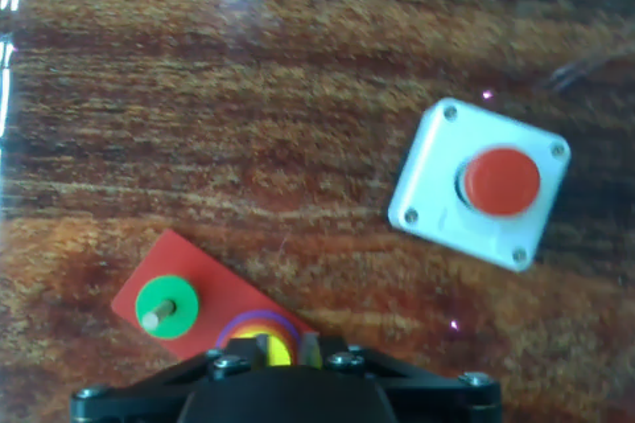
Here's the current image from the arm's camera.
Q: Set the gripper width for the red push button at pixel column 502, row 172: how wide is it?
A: approx. 1.3 inches
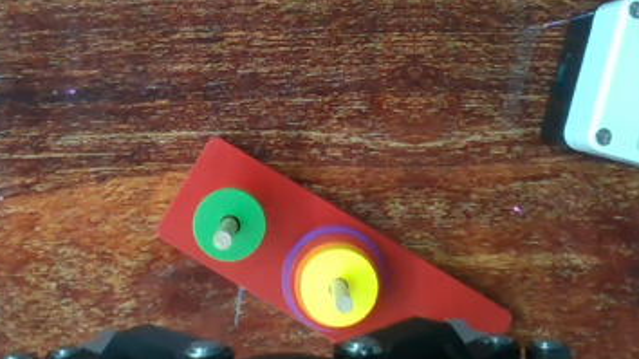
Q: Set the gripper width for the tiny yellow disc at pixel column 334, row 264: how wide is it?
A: approx. 1.5 inches
